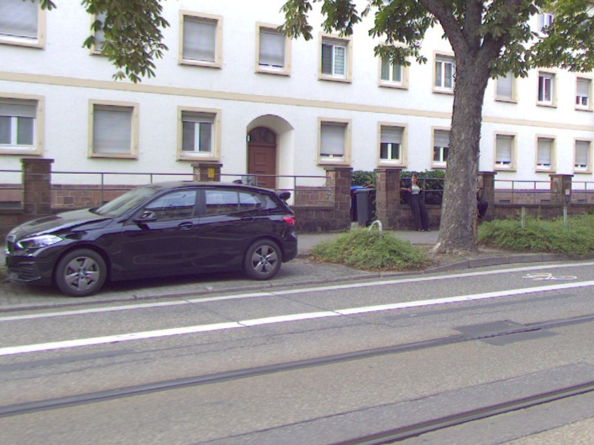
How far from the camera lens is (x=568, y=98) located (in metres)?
29.0

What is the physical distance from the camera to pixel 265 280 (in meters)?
9.25

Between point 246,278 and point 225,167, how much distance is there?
11.7 m

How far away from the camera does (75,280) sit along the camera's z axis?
8.12 metres

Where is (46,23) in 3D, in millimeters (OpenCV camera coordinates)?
(-7255, -5558, 17554)

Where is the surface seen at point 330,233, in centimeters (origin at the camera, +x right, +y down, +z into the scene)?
(82, 23, 1466)

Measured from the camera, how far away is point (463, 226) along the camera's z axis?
39.7 ft

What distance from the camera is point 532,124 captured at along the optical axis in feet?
91.7

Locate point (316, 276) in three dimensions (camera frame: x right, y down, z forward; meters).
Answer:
(0.31, 0.81, 9.60)

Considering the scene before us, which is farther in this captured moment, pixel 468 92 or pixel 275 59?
pixel 275 59

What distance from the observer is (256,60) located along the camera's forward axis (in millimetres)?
21040

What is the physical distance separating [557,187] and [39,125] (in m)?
16.3

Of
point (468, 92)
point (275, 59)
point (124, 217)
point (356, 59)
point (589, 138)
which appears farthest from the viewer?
point (589, 138)

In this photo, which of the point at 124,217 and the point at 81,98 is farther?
the point at 81,98

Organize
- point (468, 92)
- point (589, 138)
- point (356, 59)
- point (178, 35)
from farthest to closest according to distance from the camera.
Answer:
1. point (589, 138)
2. point (356, 59)
3. point (178, 35)
4. point (468, 92)

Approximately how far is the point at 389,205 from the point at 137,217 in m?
9.35

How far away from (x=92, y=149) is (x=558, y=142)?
21.5 meters

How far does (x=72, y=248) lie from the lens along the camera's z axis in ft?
26.7

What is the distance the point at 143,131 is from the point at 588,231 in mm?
13013

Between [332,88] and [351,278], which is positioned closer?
[351,278]

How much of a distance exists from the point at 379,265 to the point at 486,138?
17.9 meters

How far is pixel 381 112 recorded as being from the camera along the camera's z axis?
23.6m

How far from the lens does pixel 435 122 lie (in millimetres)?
24996
